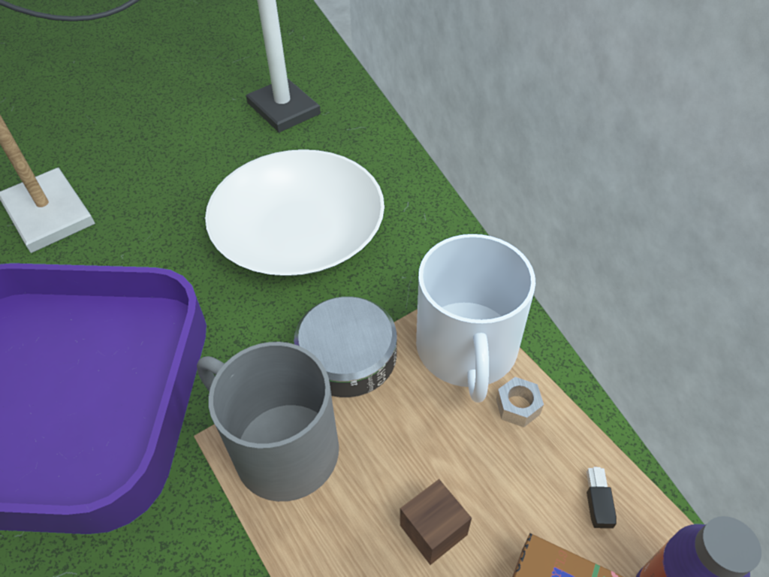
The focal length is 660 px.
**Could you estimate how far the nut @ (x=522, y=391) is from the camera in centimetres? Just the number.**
53.4

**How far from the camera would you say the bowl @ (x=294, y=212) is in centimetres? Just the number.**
67.6

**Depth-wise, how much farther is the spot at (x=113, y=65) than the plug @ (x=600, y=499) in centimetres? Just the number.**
38.5

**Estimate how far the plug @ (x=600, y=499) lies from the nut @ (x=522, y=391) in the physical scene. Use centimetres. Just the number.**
10.1

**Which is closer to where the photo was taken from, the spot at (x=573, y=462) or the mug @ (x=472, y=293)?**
spot at (x=573, y=462)

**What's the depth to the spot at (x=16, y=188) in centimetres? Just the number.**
68.9

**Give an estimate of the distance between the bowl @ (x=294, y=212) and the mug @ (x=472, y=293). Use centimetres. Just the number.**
21.0

